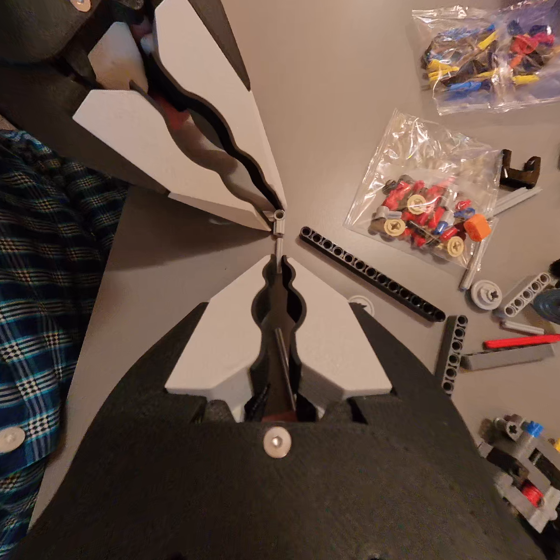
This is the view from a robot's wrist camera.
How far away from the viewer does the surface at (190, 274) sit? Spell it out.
fifteen centimetres
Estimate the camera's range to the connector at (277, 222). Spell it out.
fifteen centimetres
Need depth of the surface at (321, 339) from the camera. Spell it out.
eight centimetres
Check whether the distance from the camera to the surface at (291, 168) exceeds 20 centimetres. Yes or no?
no
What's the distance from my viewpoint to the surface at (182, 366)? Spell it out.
seven centimetres
